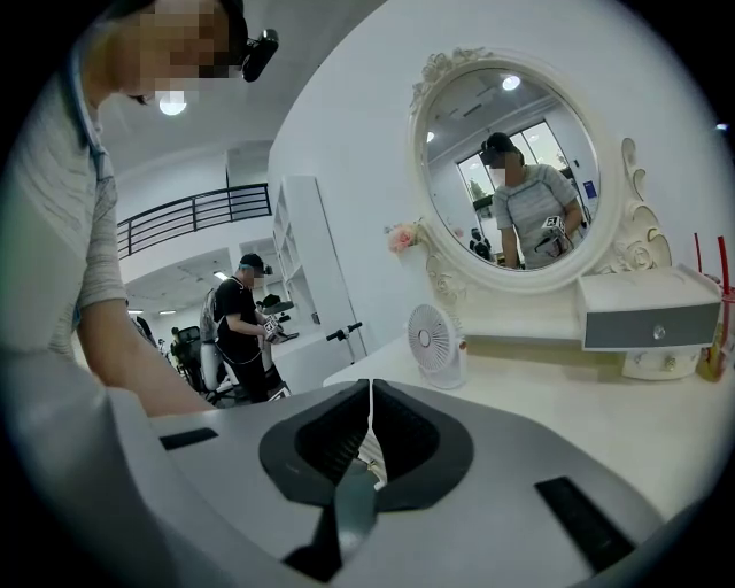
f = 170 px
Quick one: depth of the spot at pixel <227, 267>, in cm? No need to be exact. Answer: 316cm.
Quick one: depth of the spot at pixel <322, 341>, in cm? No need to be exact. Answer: 109cm.
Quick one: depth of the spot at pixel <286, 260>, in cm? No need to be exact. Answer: 157cm.
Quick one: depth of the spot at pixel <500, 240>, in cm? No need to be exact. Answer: 39cm.
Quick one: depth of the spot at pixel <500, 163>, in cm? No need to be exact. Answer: 32cm.
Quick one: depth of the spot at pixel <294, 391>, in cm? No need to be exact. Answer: 101cm.
